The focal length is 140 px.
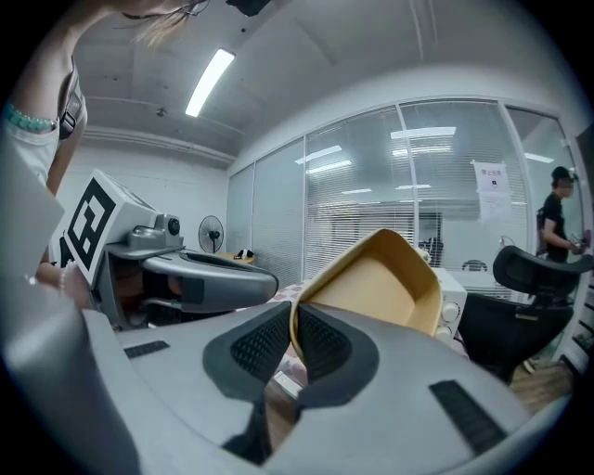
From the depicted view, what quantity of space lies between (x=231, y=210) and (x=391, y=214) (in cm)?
283.3

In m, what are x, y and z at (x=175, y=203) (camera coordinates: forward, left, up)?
(2.237, 2.429, 0.617)

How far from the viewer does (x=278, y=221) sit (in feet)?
6.021

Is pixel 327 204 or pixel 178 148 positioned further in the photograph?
pixel 178 148

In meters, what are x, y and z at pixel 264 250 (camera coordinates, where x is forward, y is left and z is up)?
(2.053, 0.502, -0.247)

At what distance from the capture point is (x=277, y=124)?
1.870m

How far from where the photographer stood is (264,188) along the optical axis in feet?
6.705

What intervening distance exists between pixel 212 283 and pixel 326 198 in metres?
1.405

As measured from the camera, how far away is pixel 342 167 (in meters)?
1.256

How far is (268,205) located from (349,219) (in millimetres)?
1196

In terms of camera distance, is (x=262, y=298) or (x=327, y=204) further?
(x=327, y=204)

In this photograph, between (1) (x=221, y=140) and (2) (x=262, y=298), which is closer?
(2) (x=262, y=298)

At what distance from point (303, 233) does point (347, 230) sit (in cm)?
49.9

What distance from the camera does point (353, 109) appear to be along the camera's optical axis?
3.667ft

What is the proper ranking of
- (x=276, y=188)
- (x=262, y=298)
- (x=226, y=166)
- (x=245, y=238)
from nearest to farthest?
(x=262, y=298) → (x=276, y=188) → (x=245, y=238) → (x=226, y=166)

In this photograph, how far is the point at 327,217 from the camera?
1.381m

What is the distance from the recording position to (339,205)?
4.242 feet

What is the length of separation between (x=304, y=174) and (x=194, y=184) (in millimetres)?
2479

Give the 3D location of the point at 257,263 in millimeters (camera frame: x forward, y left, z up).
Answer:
(2173, 642, -459)

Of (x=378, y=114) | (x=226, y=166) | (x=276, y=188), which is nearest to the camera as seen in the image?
(x=378, y=114)

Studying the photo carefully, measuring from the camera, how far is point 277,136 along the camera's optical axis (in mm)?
1855

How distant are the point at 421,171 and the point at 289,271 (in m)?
1.696

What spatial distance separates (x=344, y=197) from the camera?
1253mm
